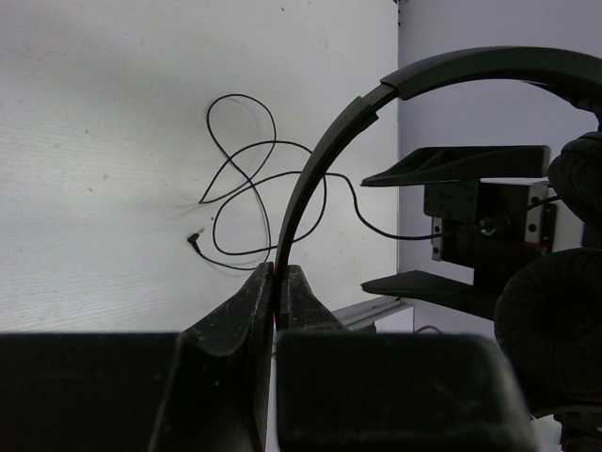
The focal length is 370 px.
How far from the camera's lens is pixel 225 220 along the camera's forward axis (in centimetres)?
47.9

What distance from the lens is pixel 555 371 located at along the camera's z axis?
15.0 centimetres

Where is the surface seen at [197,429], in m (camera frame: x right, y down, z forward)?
(-0.012, 0.026, 0.047)

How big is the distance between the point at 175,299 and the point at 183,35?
0.308m

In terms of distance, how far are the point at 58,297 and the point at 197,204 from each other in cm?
17.4

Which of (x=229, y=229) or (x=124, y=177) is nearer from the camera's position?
(x=124, y=177)

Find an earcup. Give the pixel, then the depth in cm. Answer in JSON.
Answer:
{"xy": [555, 339], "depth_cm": 15.3}

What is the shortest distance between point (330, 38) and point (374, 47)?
16.2cm

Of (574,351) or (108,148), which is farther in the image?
(108,148)

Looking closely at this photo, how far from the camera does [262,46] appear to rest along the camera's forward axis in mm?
522

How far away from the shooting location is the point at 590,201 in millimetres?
130

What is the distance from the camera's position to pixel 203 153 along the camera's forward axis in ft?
1.481

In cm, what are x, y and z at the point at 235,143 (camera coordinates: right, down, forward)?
(-7.7, -11.4, 48.9)

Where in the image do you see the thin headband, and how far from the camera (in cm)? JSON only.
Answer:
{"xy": [320, 160], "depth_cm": 11.1}

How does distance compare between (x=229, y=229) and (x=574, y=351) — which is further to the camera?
(x=229, y=229)

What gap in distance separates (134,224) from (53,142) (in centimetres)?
10.6

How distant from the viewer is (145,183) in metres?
0.396

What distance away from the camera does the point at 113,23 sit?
367 millimetres

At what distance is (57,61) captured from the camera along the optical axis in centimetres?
33.2
